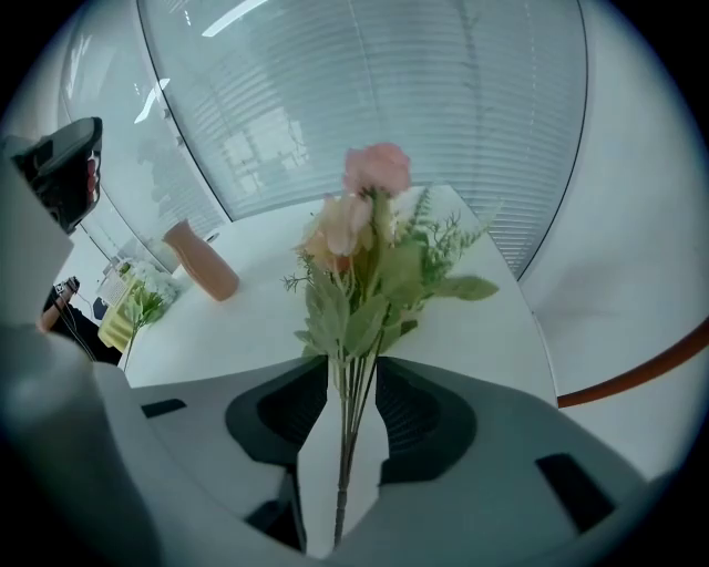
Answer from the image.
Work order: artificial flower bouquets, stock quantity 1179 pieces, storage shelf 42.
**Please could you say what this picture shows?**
It shows a wide-angle view of a gripper holding a bouquet of flowers above a white table, with a vase nearby.

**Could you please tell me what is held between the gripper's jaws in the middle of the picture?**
A bunch of flowers

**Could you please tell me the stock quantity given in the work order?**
The stock quantity is 1179 pieces.

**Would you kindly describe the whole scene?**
A gripper with dark pads holds a bouquet of pink and peach flowers with green leaves over a white table. An orange-brown vase stands to the left, with more greenery and something yellow beyond it. Behind the table are glass panels with blinds, and a pale wall is on the right.

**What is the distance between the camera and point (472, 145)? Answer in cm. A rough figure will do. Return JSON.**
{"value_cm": 26}

